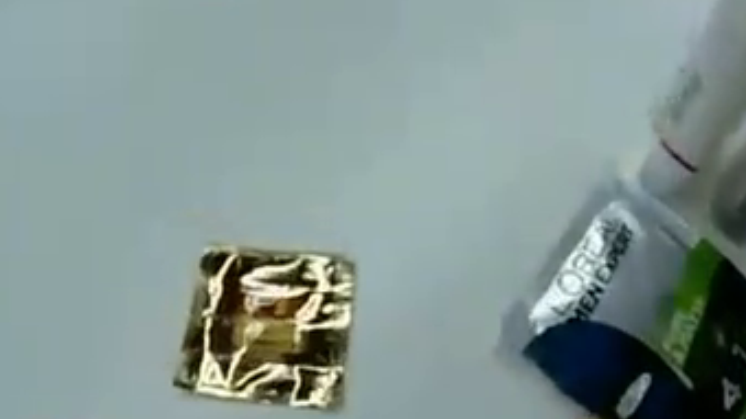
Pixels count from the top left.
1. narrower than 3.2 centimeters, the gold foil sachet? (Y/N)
N.
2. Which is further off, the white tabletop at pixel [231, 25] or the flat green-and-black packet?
white tabletop
